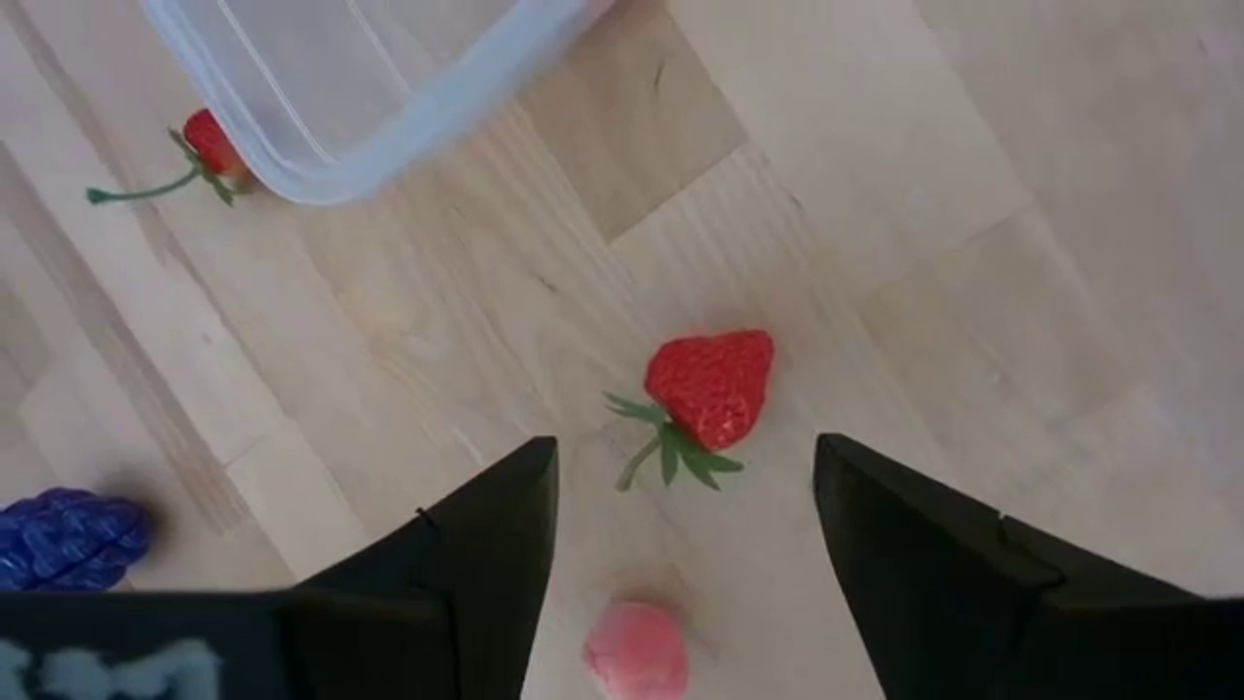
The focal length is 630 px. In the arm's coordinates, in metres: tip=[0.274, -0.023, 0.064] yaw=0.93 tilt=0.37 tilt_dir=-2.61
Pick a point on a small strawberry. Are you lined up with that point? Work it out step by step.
Small strawberry: pixel (706, 378)
Going straight down, the gripper lands at: (735, 385)
Gap right in the image ≈ -0.006 m
Gap up in the image ≈ 0.002 m
Image right, in the arm's axes = (cos(yaw), sin(yaw)) = (cos(0.93), sin(0.93)) = (0.598, 0.802)
Image up, in the arm's axes = (-sin(yaw), cos(yaw)) = (-0.802, 0.598)
Move = gap right × image right + gap up × image up = -0.006 × (0.598, 0.802) + 0.002 × (-0.802, 0.598) = (-0.005, -0.004) m
New position = tip + move = (0.274, -0.023) + (-0.005, -0.004) = (0.269, -0.027) m
Distance to move = √((-0.005)² + (-0.004)²) = 0.006 m
Lined up (within 0.02 m)? 0.006 < 0.02, so yes
